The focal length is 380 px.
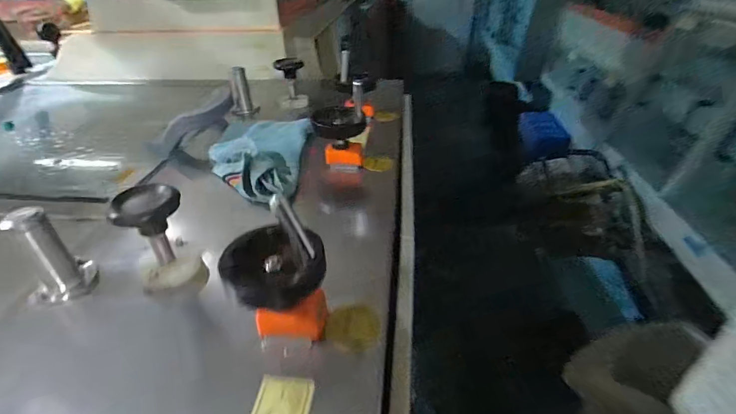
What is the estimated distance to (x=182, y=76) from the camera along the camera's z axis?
124.9 centimetres

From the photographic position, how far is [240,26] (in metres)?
1.149

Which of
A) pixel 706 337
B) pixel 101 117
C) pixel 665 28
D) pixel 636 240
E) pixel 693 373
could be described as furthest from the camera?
pixel 636 240

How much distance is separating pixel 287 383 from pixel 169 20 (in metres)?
1.216

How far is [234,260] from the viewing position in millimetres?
361

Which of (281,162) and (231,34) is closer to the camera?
(281,162)

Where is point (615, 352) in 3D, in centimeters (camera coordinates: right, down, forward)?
(66.1, 38.9, 102.6)

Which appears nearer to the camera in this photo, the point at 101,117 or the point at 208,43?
the point at 101,117

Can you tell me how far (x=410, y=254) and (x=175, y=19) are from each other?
1.094 meters

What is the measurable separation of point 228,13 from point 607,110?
177.4 cm

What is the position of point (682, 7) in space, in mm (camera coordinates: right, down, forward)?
(1095, -695, 1335)

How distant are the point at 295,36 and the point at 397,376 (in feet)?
3.853

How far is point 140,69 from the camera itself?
1248 millimetres

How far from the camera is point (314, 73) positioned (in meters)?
1.280

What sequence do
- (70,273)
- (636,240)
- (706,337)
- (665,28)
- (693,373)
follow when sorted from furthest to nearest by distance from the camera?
(636,240) → (665,28) → (706,337) → (693,373) → (70,273)

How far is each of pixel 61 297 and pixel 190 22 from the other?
38.78 inches

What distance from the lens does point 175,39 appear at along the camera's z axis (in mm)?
1195

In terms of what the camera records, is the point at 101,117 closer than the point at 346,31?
Yes

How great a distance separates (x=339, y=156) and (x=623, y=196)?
4.848 feet

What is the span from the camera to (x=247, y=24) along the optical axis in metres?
1.144

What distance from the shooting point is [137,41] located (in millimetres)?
1213

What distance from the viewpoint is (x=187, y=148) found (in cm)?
81.2

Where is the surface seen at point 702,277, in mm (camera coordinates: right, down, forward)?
(1070, 224, 1227)
